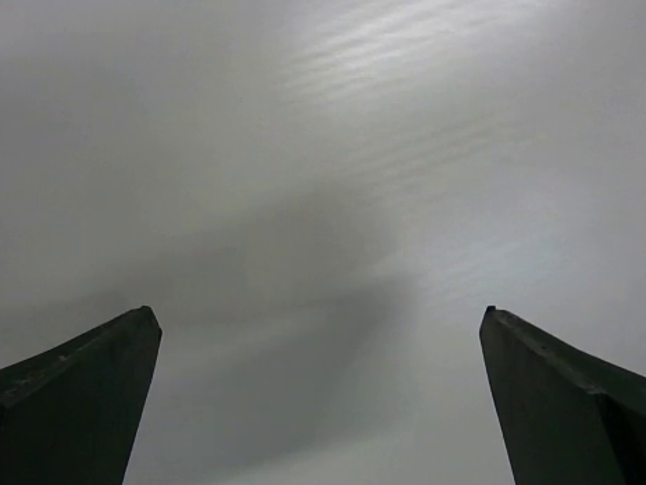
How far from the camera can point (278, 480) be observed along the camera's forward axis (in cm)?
19.9

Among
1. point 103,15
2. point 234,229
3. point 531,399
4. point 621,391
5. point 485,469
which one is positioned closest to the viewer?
point 621,391

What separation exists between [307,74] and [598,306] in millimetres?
138

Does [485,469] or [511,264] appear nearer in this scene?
[511,264]

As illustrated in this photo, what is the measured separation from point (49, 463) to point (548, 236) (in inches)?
6.48

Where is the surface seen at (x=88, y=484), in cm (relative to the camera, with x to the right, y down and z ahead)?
(-4.8, 5.0, 11.2)

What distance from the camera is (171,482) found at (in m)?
0.19

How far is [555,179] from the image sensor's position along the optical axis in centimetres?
18.5

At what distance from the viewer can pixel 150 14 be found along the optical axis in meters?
0.15

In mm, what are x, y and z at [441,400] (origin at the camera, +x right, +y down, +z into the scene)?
(44, 59, 201)

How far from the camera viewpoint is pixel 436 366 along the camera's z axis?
19.7cm

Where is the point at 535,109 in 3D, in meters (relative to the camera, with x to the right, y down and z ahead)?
(0.070, -0.044, 0.178)

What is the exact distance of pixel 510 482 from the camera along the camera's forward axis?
0.22 m

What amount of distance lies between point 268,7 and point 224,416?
13.2cm

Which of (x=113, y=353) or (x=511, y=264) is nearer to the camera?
(x=113, y=353)

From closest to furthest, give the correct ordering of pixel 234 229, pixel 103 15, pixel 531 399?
pixel 531 399, pixel 103 15, pixel 234 229

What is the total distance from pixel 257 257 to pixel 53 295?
0.06m

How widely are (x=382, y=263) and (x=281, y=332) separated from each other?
4.1cm

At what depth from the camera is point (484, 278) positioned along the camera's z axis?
191mm

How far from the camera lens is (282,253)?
6.95 inches

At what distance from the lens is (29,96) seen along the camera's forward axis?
0.15 metres

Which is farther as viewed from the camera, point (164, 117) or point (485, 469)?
point (485, 469)

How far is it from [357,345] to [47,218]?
106 millimetres
